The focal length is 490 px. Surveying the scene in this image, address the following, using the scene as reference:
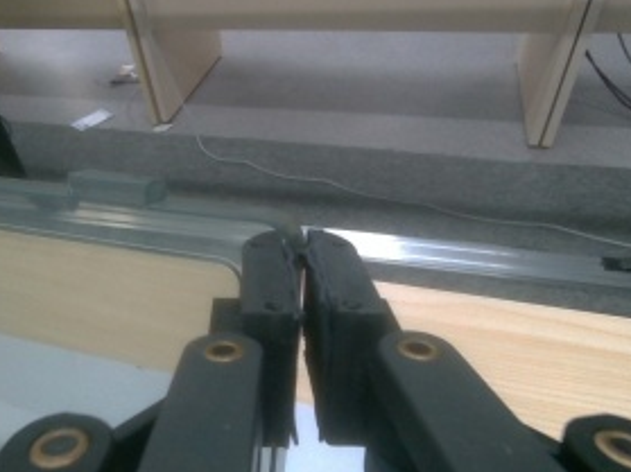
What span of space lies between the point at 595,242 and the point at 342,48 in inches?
50.64

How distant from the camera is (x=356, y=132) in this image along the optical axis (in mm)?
1615

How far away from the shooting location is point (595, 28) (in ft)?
4.19

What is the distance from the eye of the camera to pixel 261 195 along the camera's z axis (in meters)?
1.40

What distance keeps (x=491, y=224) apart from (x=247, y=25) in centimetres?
87.8

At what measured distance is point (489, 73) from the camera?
1.87 meters

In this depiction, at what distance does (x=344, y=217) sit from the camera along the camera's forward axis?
52.12 inches

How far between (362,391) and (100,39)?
8.630 feet

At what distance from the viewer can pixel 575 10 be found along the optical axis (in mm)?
1250

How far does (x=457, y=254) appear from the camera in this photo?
121.0cm

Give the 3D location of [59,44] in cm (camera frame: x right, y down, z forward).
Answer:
(-125.6, -95.0, 228.1)

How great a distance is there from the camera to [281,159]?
1514mm

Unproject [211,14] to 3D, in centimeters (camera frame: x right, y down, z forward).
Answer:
(-30.7, -65.2, 142.0)

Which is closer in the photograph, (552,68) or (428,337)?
(428,337)

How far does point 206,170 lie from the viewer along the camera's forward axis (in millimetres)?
1481

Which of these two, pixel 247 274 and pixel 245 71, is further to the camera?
pixel 245 71

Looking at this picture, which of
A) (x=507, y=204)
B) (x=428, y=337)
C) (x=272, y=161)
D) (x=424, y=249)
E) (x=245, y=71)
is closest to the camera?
(x=428, y=337)

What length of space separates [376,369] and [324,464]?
0.514 ft

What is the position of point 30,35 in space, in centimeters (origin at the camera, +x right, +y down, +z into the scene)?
(-147.3, -104.7, 237.6)

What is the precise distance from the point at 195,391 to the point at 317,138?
1568mm

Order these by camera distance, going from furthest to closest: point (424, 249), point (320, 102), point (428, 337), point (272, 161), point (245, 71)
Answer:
point (245, 71), point (320, 102), point (272, 161), point (424, 249), point (428, 337)

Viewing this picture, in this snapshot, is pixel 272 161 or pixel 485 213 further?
pixel 272 161

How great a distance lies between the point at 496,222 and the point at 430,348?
4.256ft
